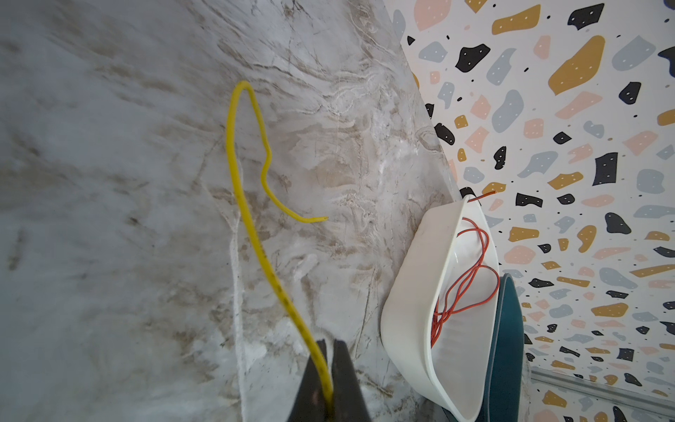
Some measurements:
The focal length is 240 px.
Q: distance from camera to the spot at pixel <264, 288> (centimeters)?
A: 18.3 cm
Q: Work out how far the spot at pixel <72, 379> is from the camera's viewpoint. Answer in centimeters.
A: 11.4 cm
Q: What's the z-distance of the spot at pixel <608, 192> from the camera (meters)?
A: 0.377 m
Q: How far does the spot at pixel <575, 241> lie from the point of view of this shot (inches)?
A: 17.8 in
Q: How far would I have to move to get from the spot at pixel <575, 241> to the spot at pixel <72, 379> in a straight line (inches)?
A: 26.8 in
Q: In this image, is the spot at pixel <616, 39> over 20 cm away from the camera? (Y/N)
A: Y
